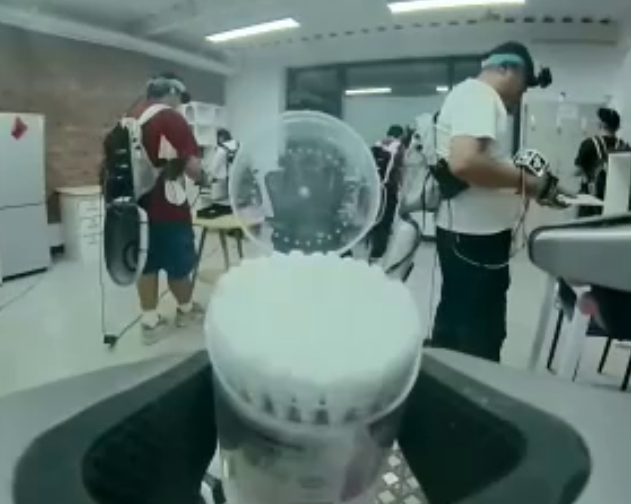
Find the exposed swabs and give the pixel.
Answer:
(315, 306)

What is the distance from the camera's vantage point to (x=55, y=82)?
294.6 cm

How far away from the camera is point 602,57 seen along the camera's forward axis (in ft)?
10.433

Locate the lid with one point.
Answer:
[306,184]

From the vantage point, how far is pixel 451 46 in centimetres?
394.9

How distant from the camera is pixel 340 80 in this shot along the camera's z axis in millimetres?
4819

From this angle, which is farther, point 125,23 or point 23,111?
point 125,23

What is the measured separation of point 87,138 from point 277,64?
3121mm

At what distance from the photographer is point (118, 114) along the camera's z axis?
380.4 centimetres

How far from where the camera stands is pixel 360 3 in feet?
10.662

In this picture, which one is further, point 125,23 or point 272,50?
point 272,50

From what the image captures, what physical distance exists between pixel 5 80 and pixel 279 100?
12.506 feet

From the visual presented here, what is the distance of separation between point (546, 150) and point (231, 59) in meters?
4.917

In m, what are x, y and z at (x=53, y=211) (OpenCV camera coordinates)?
(-3.072, -0.374, 3.378)

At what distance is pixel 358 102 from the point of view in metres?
4.823

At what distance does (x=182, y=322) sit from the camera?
236.7 centimetres

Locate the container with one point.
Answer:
(306, 450)

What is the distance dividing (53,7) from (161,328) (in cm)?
392.3

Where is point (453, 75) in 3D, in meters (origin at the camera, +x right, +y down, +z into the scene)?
(1.988, -2.425, 4.227)

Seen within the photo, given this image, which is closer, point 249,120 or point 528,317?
point 528,317
